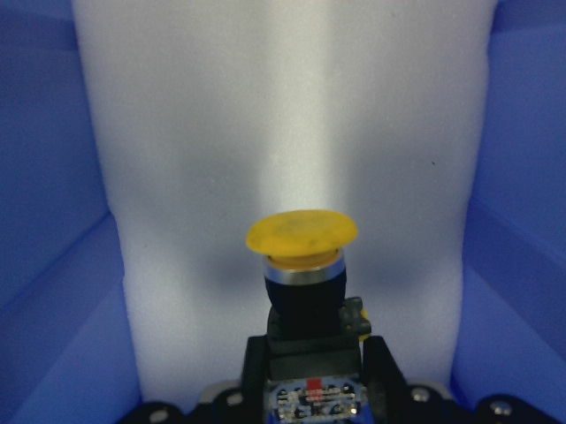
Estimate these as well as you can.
How far would I have to move to get from the spot at pixel [22, 210] to the spot at pixel [407, 140] in a straight line? (in cm) A rough figure will do.
Somewhere around 16 centimetres.
I need to know if the spot at pixel [22, 210] is closer than 20 centimetres to the camera. Yes or no?
Yes.
At what distance from the camera does the spot at pixel [510, 345] appear? (in cm) A rough figure will do.
The spot at pixel [510, 345] sits about 18 centimetres away.
distance camera the spot at pixel [407, 140]
(in cm) A rough figure will do.
It's about 19 centimetres away.
Next: the spot at pixel [337, 354] or the spot at pixel [232, 94], which is closer to the camera?
The spot at pixel [337, 354] is closest.
Ranking the spot at pixel [433, 401] and the spot at pixel [378, 314] by distance from the camera, which comes out farther?
That would be the spot at pixel [378, 314].
